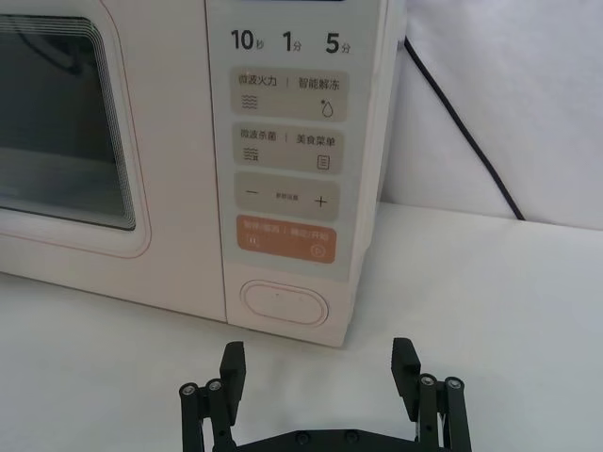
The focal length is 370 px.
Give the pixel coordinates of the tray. tray not found
Locate an orange key with one point. (288, 244)
What is the distance between the camera and the spot at (415, 67)? roughly 16.4 inches
depth check: the control panel beyond the spot at (494, 262)? Answer yes or no. no
what depth is the spot at (509, 107) at roughly 15.9 inches
